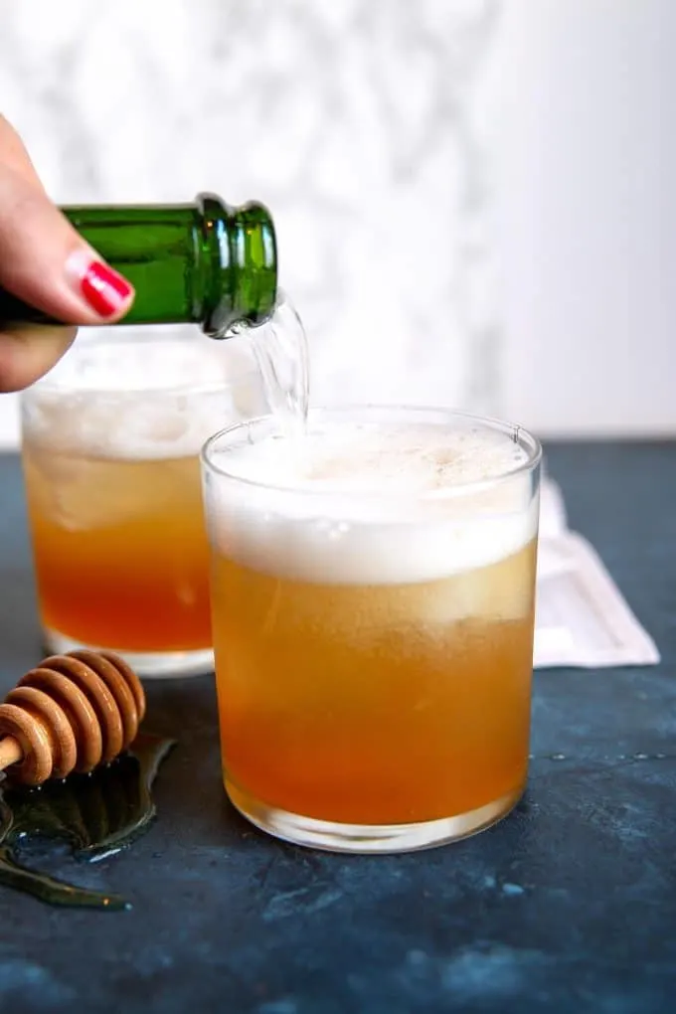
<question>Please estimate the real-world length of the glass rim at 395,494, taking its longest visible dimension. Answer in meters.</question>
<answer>0.083 m</answer>
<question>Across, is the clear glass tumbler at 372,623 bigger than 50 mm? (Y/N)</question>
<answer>Y</answer>
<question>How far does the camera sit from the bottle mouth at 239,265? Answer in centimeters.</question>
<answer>50.4 cm</answer>
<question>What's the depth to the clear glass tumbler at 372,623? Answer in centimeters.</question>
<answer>48.2 cm</answer>
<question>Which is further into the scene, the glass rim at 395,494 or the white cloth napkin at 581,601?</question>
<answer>The white cloth napkin</answer>
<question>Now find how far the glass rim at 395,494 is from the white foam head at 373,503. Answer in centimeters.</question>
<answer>0.5 cm</answer>
